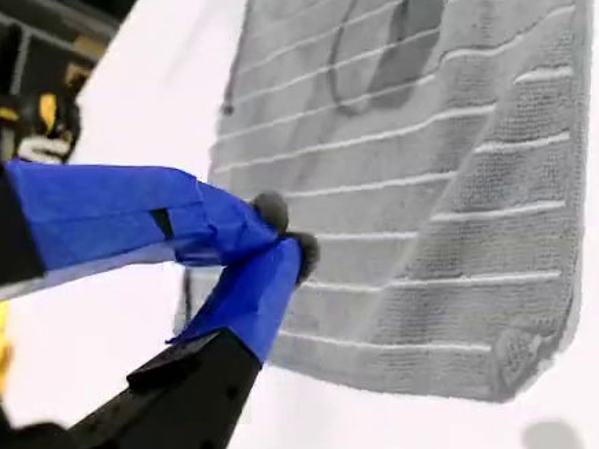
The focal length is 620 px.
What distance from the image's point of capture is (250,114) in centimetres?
39.3

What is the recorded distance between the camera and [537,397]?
203mm

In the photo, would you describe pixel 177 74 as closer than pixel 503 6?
No

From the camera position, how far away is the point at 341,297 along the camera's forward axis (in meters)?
0.29

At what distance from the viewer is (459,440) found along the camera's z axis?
0.739ft

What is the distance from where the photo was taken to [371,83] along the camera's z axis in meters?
0.30

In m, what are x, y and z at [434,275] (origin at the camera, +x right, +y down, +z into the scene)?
(0.054, 0.020, 0.246)

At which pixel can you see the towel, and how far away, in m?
(449, 128), 0.254 m

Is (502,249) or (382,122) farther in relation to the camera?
(382,122)

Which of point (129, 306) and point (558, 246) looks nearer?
point (558, 246)

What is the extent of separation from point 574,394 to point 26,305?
582mm

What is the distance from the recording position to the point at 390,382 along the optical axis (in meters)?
0.26

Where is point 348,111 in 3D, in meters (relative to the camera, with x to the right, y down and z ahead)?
(0.025, -0.058, 0.313)

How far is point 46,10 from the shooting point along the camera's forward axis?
8.744 feet

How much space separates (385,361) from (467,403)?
0.04 m

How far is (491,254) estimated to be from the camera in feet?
0.74

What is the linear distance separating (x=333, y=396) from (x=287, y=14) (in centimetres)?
23.2

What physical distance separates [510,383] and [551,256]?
46 mm
